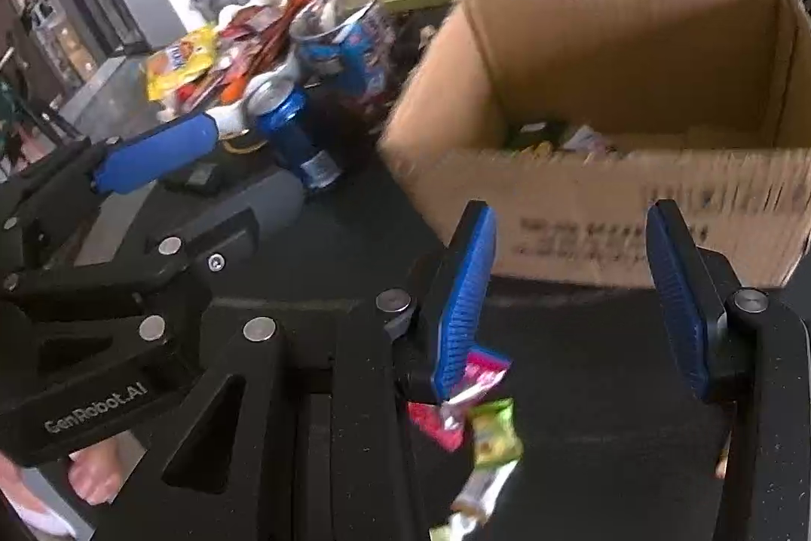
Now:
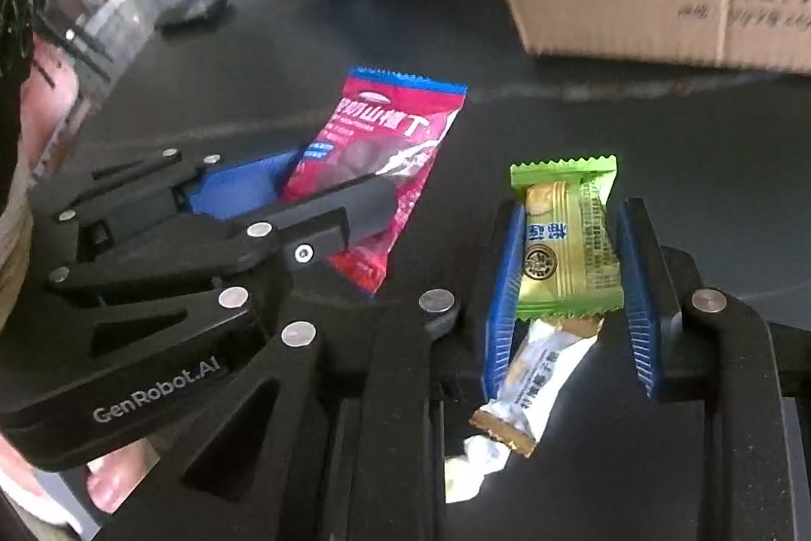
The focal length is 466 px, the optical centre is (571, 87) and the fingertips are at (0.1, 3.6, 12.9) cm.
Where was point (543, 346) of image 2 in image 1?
[485, 467]
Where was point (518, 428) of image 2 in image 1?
[478, 508]
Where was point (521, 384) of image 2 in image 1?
[477, 485]
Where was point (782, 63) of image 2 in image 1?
[644, 285]
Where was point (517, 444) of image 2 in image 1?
[479, 517]
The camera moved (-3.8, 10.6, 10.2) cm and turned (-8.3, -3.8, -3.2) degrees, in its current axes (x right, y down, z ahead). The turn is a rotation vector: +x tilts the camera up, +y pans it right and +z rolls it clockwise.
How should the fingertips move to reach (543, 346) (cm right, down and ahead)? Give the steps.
In image 1: (485, 467)
Lens distortion: too large to triangulate
Depth by eye ≈ 14.7 cm
Right of the camera ≈ -1.0 cm
Down from the camera ≈ 9.2 cm
Offset = (right, down, depth) - fingertips = (-1.0, 9.2, 14.7) - (0.1, 3.6, 12.9) = (-1.1, 5.6, 1.8) cm
Between the fingers? no
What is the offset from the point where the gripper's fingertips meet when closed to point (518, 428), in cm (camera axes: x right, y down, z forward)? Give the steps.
In image 1: (478, 508)
Lens distortion: too large to triangulate
Depth by eye ≈ 13.0 cm
Right of the camera ≈ -1.8 cm
Down from the camera ≈ 11.9 cm
Offset = (right, down, depth) - fingertips = (-1.8, 11.9, 13.0) - (0.1, 3.6, 12.9) = (-1.9, 8.3, 0.1) cm
Between the fingers? no
